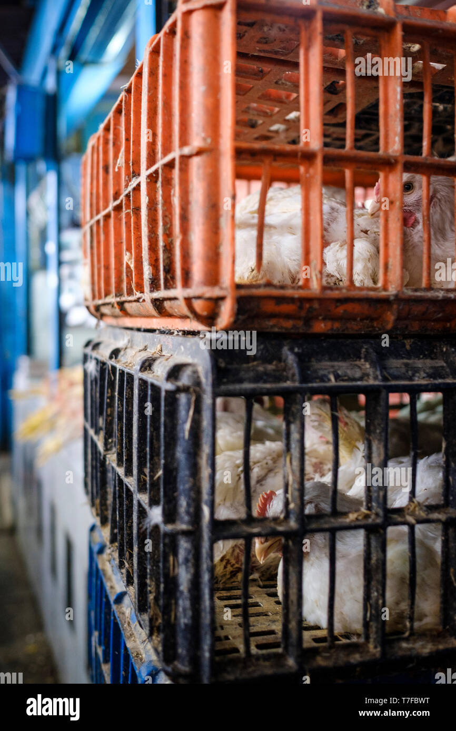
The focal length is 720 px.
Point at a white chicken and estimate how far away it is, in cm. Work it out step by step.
Position in the image: (354, 568)
Edges: (257, 514), (438, 610)
Span in pixels = sqrt((438 - 257)**2 + (610 - 514)**2) = 205 px
Actual span ~ 21.1 cm
Distance from the camera = focal length * actual span / span in pixels = 720 * 21.1 / 205 = 74.1 cm
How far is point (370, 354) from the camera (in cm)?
69.5
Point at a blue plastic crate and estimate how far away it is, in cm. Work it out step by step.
Position in the image: (114, 626)
Edges: (91, 528), (130, 682)
Span in pixels = sqrt((130 - 91)**2 + (682 - 528)**2) = 159 px
Actual span ~ 19.9 cm
Distance from the camera = focal length * actual span / span in pixels = 720 * 19.9 / 159 = 90.1 cm
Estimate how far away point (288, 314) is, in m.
0.665
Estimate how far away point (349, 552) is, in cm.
74.2
